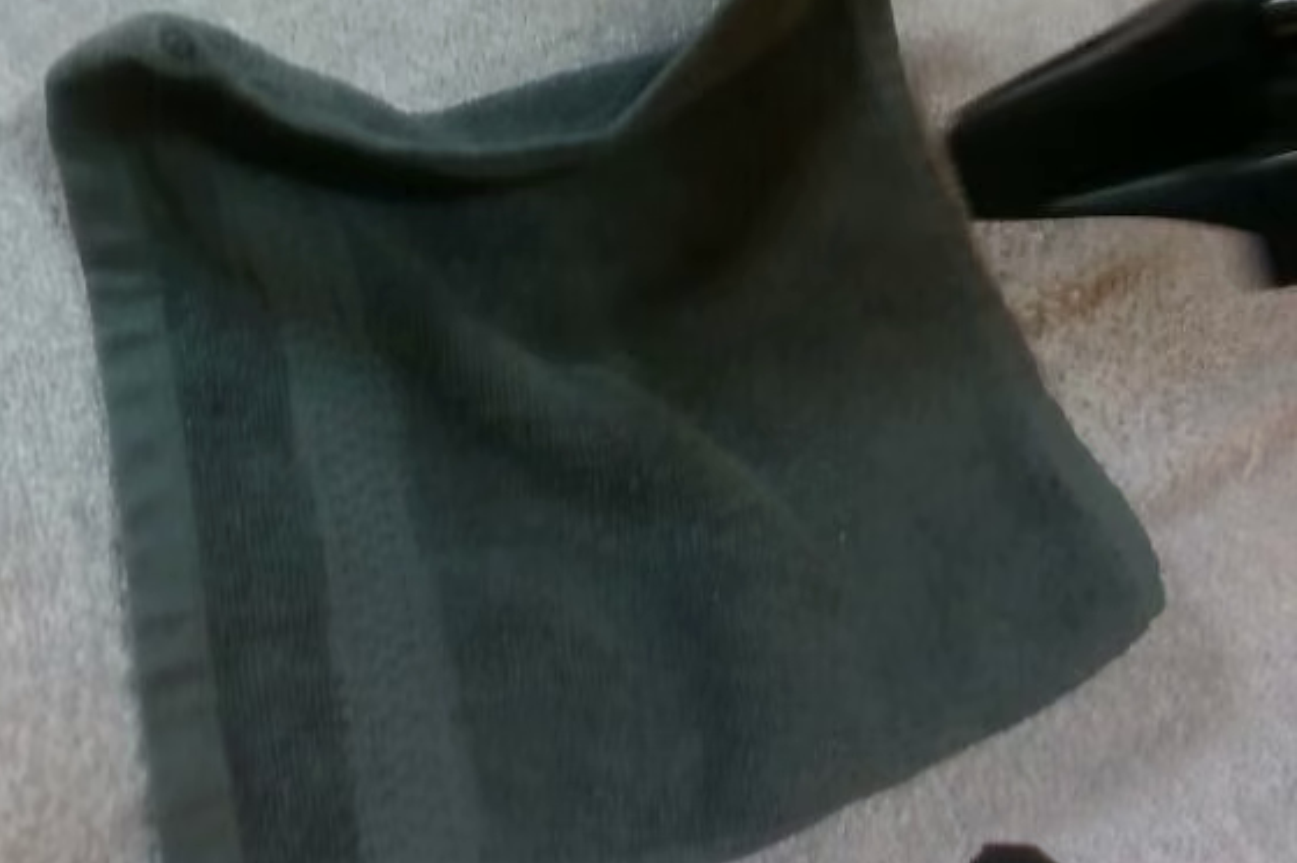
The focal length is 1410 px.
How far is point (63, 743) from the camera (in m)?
0.323
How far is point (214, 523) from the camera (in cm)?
34.6
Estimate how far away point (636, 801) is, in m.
0.358
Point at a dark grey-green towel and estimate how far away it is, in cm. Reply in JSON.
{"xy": [609, 492], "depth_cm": 37.6}
